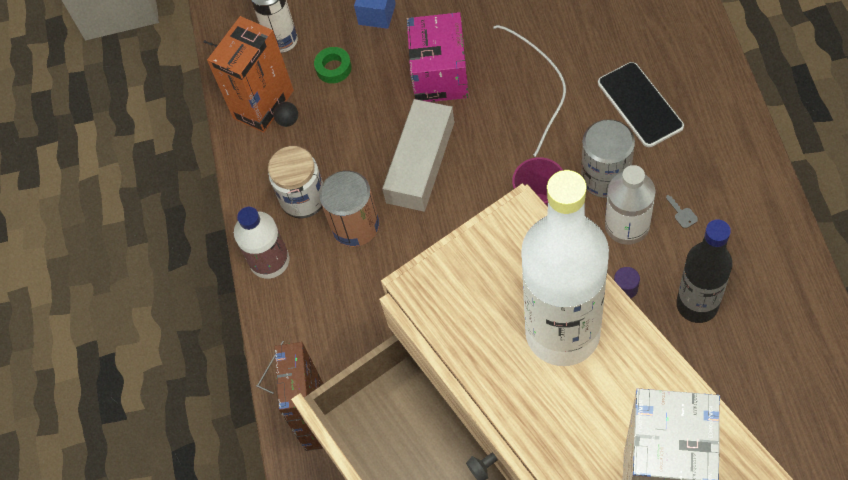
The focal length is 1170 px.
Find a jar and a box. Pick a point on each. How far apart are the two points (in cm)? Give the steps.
Jar: pixel (296, 181), depth ≈ 170.5 cm
Box: pixel (437, 57), depth ≈ 180.4 cm
Difference across the image ≈ 28.4 cm
Depth difference = 180.4 - 170.5 = 9.9 cm
Total distance = sqrt(difference across the image^2 + depth difference^2) = sqrt(28.4^2 + 9.9^2) = 30.1 cm
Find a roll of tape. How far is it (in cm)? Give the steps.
Location: (331, 56)
Edge pixels: (316, 70), (349, 59)
Size in the image = sqrt((349 - 316)^2 + (70 - 59)^2) = 35 px
Physical size ≈ 5.5 cm
Depth = focal length * physical size / size in the image = 1170 * 5.5 / 35 = 183.9 cm
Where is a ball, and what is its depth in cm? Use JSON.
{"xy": [285, 114], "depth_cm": 184.3}
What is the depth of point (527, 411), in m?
1.159
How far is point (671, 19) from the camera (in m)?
1.897
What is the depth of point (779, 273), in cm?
168.2
